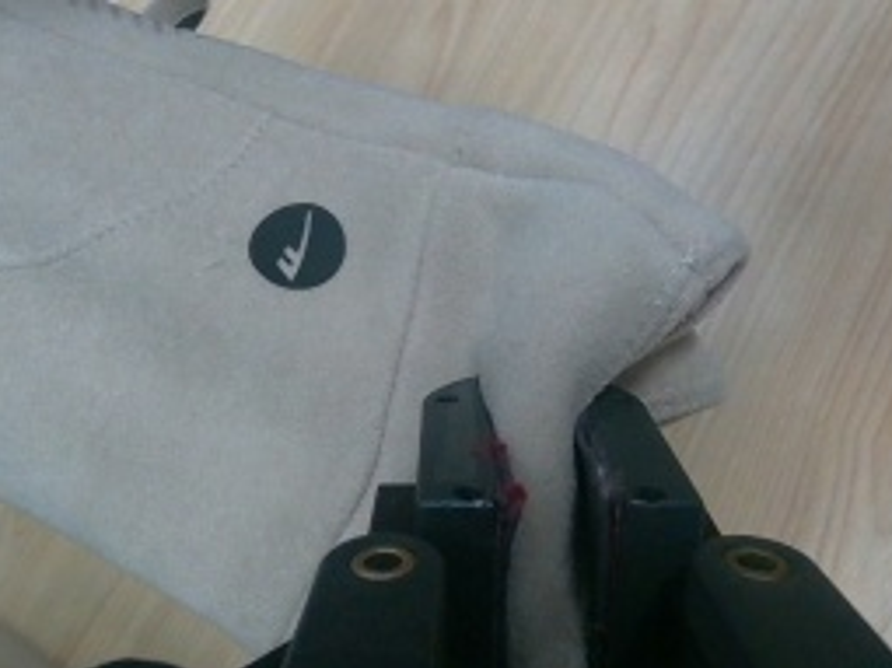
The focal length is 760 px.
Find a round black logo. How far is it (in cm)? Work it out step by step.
Pixel: (299, 243)
Opposite edges: (268, 278), (330, 217)
Size in pixels = sqrt((330 - 268)^2 + (278 - 217)^2) = 87 px
Actual size: about 1.6 cm
Depth = focal length * actual size / size in pixels = 760 * 1.6 / 87 = 14.0 cm
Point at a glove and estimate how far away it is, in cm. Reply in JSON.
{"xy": [141, 253], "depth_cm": 14.8}
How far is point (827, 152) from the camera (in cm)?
23.3
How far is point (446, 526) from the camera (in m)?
0.08
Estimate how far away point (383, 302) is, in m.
0.13
